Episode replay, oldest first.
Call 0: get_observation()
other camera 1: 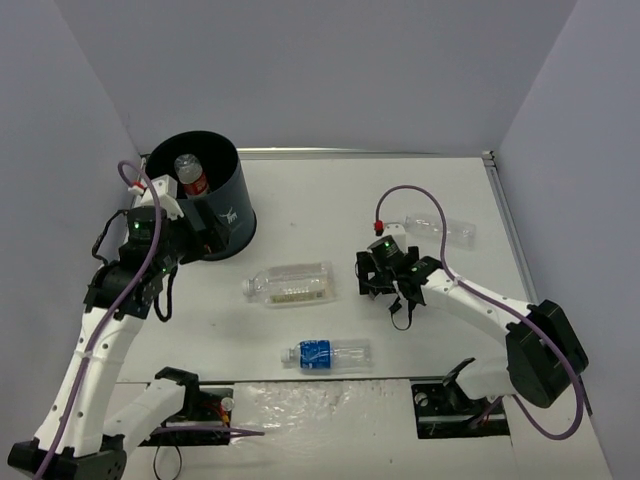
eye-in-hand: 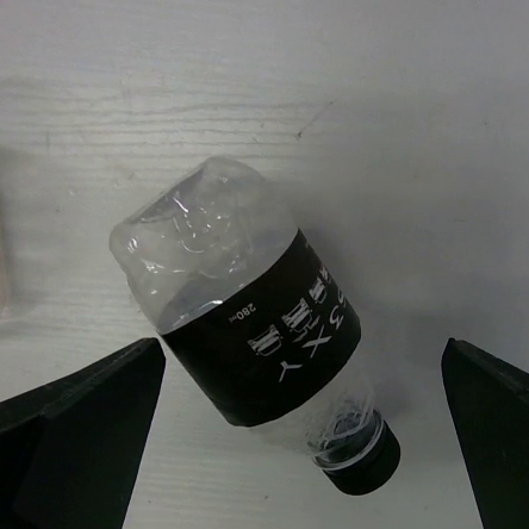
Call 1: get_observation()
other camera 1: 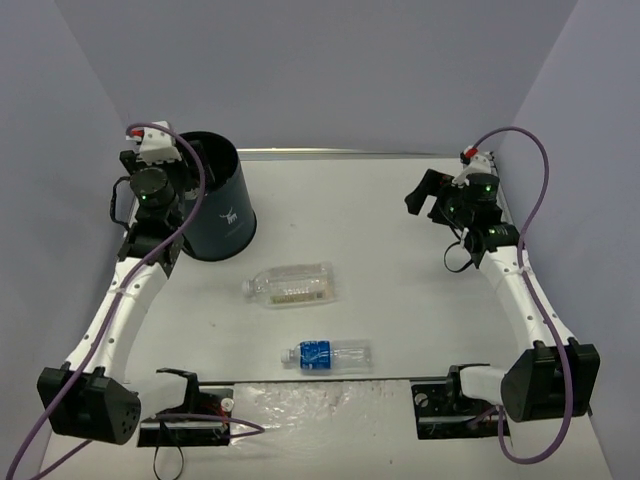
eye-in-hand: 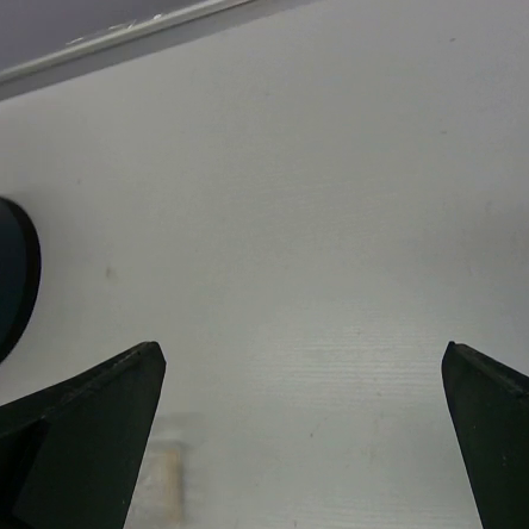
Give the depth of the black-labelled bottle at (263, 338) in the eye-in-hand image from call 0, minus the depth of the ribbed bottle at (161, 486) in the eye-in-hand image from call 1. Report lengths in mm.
-275 millimeters.
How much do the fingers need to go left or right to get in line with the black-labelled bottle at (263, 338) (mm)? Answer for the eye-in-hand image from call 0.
Left: 11 millimeters.
